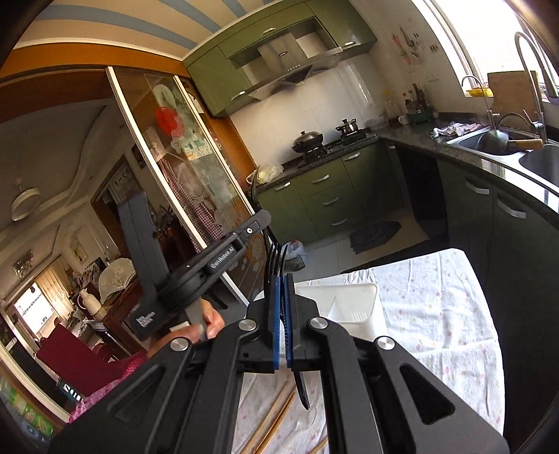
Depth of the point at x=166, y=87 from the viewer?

129.4 centimeters.

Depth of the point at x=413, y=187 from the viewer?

124.8 centimeters.

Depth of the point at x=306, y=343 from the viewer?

7.4 centimeters.

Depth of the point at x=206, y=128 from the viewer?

170.7 centimeters.

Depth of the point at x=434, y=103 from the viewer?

113.3 centimeters.

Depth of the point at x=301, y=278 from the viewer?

183.4 centimeters.

